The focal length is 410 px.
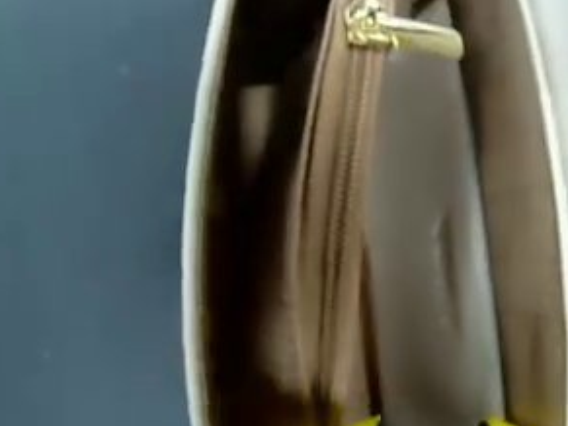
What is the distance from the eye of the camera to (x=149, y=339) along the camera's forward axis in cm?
17.4

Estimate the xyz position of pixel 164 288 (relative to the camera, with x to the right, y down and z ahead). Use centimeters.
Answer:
(-5.4, 3.1, 17.7)

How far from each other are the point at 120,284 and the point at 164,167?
0.054 metres

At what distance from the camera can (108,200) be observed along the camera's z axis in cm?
17.8

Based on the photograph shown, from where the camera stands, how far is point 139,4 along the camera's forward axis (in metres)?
0.188

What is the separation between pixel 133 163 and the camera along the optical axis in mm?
181

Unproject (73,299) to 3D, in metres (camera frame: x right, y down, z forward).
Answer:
(-0.101, 0.034, 0.172)

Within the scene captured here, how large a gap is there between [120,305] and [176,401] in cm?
4.9

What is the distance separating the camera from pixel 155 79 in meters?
0.186

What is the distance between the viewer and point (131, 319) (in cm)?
17.4

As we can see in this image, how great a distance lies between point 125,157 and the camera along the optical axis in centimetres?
18.1

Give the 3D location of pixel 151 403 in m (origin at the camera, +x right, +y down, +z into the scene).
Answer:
(-0.067, 0.081, 0.171)

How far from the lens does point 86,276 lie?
0.174m

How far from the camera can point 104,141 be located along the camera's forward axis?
0.592 feet
